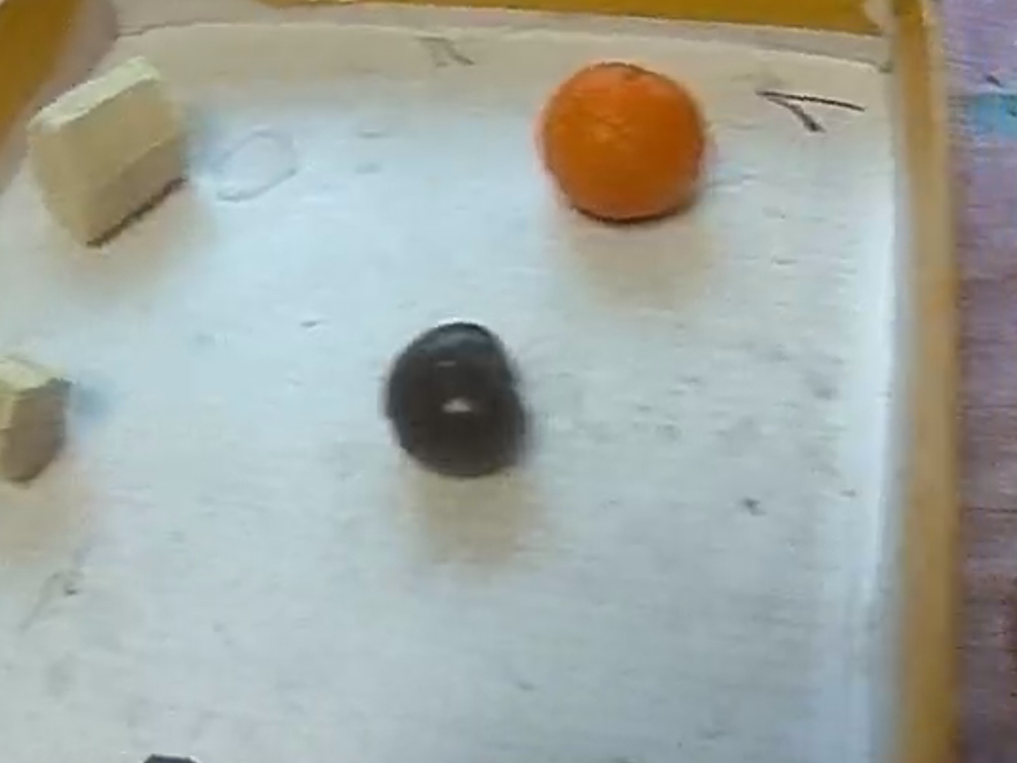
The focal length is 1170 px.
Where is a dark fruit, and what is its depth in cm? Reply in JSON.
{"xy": [456, 400], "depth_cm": 20.7}
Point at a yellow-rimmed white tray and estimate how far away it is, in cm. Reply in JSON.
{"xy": [930, 379], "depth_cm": 19.3}
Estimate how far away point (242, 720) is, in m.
0.192
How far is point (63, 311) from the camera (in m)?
0.244
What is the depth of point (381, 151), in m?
0.270
